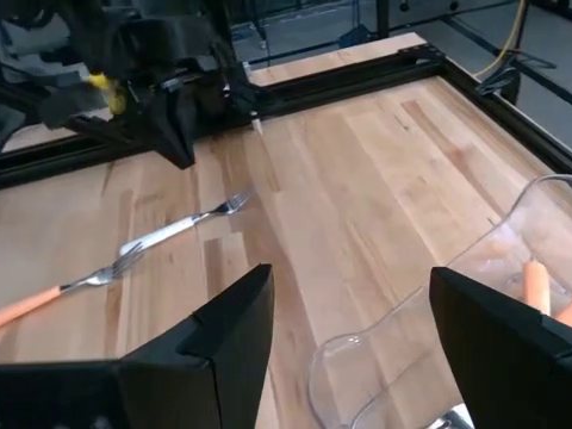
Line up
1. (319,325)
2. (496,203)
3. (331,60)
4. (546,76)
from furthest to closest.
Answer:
(546,76) → (331,60) → (496,203) → (319,325)

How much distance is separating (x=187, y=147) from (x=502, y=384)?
363mm

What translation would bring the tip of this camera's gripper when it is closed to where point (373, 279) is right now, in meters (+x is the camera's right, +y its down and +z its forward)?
(0.063, 0.044, 0.257)

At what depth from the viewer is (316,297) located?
0.364 metres

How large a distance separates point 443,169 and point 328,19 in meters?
3.165

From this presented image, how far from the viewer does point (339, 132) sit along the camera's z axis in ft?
1.796

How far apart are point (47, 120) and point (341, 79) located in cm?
44.2

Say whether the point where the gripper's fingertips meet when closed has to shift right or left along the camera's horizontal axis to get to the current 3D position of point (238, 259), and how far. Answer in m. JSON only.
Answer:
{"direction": "left", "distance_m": 0.070}

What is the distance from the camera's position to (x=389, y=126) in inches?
21.05

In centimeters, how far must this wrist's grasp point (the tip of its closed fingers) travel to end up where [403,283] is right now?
26.6

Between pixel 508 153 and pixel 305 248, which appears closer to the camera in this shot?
pixel 305 248

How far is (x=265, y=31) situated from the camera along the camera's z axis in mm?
3180

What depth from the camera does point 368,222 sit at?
0.417 m

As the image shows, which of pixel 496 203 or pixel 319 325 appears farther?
pixel 496 203

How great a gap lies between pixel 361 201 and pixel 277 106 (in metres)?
0.245

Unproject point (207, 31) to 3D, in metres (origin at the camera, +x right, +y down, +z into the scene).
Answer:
(-0.068, -0.161, 0.346)

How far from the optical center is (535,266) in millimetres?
317

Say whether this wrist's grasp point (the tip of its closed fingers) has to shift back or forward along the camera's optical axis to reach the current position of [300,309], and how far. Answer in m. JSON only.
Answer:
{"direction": "forward", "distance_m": 0.250}

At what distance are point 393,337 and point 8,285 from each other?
418mm

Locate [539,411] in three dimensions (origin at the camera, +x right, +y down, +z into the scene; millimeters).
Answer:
(41, 32, 58)

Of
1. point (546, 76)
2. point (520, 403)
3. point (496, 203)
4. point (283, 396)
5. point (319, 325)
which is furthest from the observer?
point (546, 76)

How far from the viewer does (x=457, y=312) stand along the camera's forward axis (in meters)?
0.085

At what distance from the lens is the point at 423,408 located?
0.276 metres

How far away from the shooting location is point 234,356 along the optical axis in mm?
68

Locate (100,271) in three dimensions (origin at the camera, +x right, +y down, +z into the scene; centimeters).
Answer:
(-20.0, 6.2, 44.2)

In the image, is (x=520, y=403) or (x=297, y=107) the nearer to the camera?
(x=520, y=403)

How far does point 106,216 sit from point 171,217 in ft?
0.295
